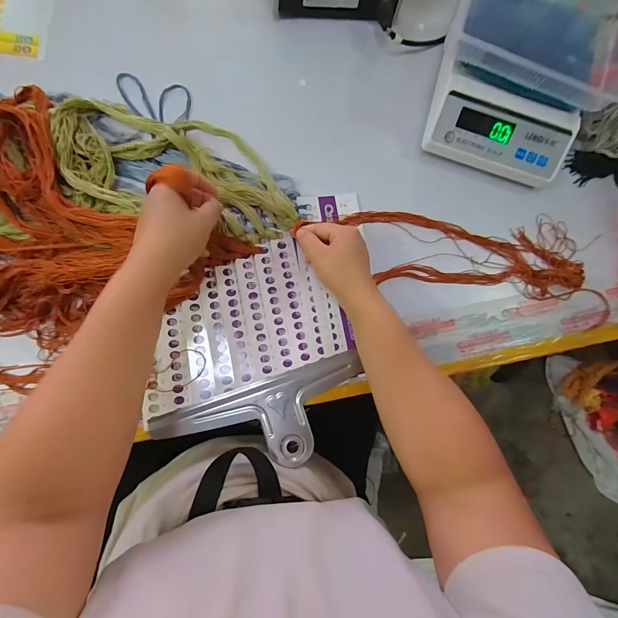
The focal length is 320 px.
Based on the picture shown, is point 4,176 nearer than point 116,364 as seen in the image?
No

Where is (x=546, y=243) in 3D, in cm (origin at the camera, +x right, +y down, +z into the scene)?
(33.9, -9.3, 45.9)

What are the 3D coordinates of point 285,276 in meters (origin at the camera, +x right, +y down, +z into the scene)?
(-0.030, -0.042, 0.420)

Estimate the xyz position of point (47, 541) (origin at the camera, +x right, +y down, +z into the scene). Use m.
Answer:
(-0.176, 0.157, 0.217)

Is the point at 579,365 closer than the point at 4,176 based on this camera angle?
No

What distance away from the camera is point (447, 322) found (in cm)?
43.3

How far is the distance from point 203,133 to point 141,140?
8.0cm

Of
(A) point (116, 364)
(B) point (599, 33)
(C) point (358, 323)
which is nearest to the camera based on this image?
(A) point (116, 364)

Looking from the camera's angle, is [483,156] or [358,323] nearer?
[358,323]

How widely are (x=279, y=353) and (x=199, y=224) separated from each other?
17.7cm

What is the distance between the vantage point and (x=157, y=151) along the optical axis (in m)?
0.419

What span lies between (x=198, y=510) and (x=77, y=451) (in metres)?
0.139

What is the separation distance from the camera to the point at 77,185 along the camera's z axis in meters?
0.378

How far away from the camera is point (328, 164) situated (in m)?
0.478

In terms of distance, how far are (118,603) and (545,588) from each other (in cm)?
27.7

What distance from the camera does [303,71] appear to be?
468mm

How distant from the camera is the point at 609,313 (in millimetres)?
453

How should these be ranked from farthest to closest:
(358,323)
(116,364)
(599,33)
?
(599,33), (358,323), (116,364)

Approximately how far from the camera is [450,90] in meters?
0.421

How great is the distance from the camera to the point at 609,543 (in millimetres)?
983

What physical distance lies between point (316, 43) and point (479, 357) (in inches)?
19.96

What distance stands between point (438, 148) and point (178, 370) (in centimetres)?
45.4

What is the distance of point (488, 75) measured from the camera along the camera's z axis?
413 mm
